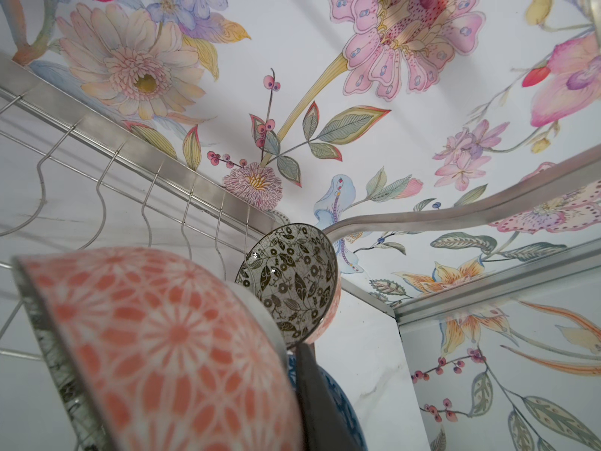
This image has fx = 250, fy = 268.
Q1. which one is more distant the point at (314, 230) or the point at (438, 126)
A1. point at (438, 126)

Q2. how far is it the point at (518, 317) to the point at (438, 126)
Report lengths in millimetres.
A2. 393

Q3. What's the depth to the point at (104, 37), in millimetres?
A3. 218

Q4. How far apart are the point at (548, 47) and the point at (85, 88) in real space, point to point, in millimetres?
A4. 478

Q5. what depth is the point at (85, 88) at
Report lengths in millimetres.
A5. 247

